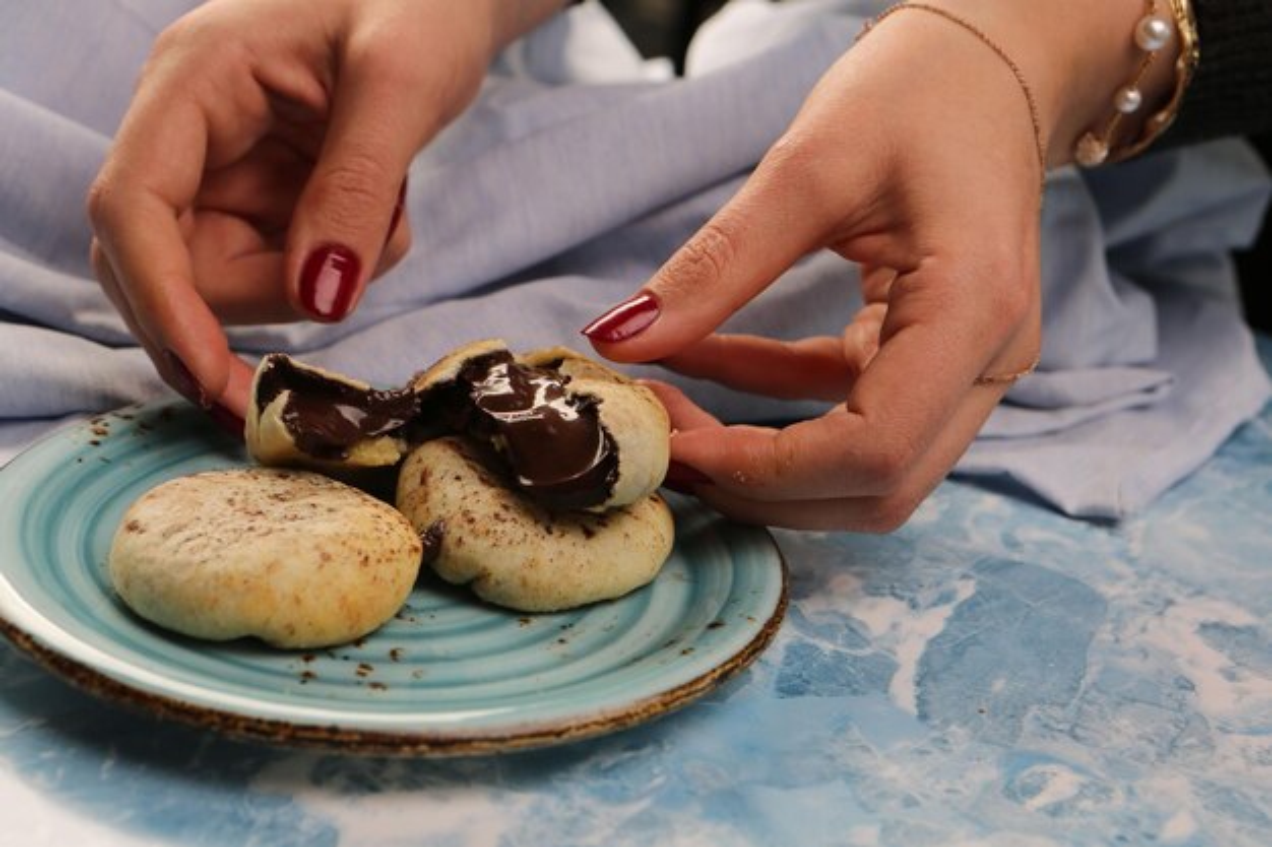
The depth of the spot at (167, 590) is 17.0 in.
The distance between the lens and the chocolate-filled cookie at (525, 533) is 18.5 in.
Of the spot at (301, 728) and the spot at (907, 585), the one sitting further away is the spot at (907, 585).
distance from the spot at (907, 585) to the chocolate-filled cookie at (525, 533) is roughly 4.4 in
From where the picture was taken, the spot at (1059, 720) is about 18.6 in away.
